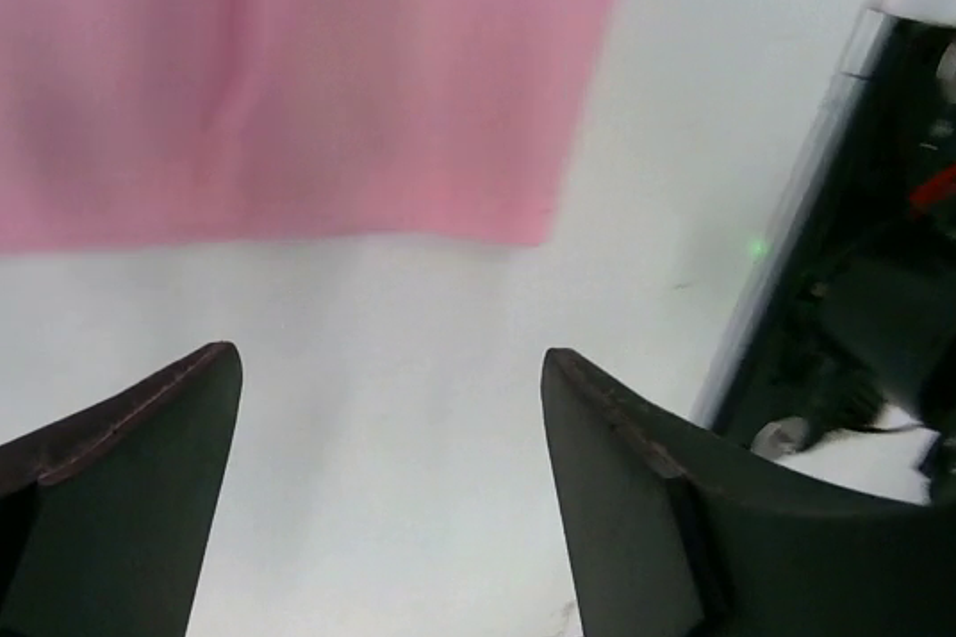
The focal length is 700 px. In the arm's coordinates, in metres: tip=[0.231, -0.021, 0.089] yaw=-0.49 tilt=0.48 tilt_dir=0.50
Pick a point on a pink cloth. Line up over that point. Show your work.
Pink cloth: pixel (125, 43)
Spot straight below the gripper: (333, 228)
Gap right in the picture ≈ -0.049 m
Gap up in the picture ≈ 0.056 m
Picture right, in the arm's axes = (cos(yaw), sin(yaw)) = (cos(-0.49), sin(-0.49)) = (0.882, -0.471)
Picture up, in the arm's axes = (-sin(yaw), cos(yaw)) = (0.471, 0.882)
Move = gap right · picture right + gap up · picture up = -0.049 · (0.882, -0.471) + 0.056 · (0.471, 0.882) = (-0.017, 0.072) m
Goal = tip + move = (0.231, -0.021) + (-0.017, 0.072) = (0.214, 0.051) m
Length of the move = √((-0.017)² + 0.072²) = 0.074 m
Already lined up (within 0.02 m)? 0.074 ≥ 0.02, so no
